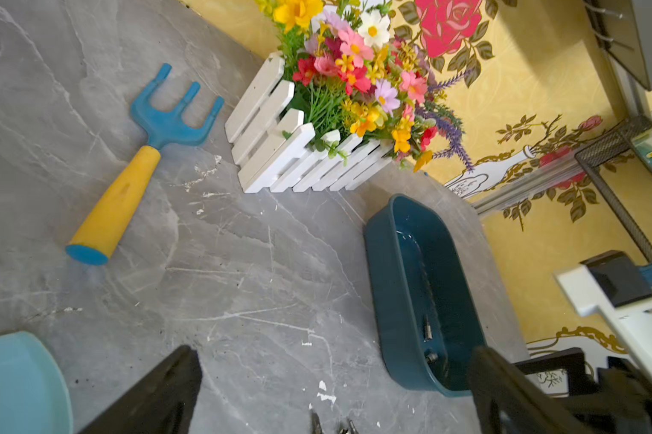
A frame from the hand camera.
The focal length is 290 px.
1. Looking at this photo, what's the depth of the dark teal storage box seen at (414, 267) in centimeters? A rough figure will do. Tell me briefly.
About 48 cm.
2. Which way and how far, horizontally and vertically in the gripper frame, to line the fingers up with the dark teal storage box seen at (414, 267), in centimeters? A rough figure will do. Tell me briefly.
Go 14 cm right and 22 cm down.
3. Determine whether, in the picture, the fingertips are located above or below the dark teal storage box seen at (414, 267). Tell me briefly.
The fingertips appear below the dark teal storage box seen at (414, 267) in the picture.
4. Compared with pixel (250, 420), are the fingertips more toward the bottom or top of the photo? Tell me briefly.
The fingertips are nearer the top of the photo than pixel (250, 420).
